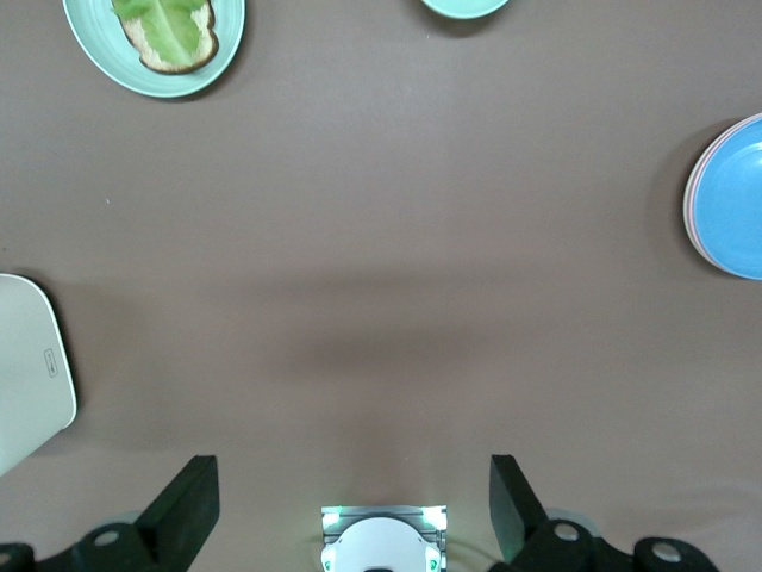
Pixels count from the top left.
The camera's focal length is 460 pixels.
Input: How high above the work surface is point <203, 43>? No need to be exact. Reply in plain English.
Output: Its height is 2cm.
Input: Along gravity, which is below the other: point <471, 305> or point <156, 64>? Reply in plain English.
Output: Point <471, 305> is lower.
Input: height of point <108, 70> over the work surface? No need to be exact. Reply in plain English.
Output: It's 2cm up.
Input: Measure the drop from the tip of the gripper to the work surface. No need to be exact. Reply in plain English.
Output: The drop is 45cm.
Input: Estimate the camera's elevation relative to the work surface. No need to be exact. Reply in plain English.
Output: The camera is at 59cm.
